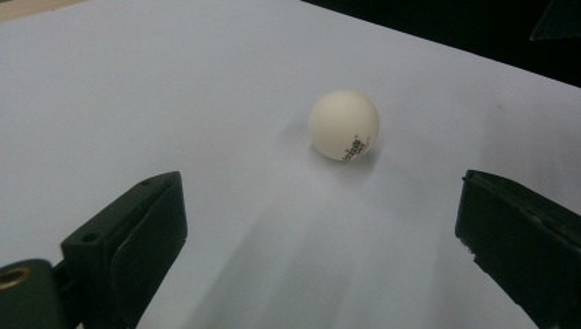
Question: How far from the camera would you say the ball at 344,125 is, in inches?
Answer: 6.0 inches

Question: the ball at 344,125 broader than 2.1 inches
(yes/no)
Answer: no

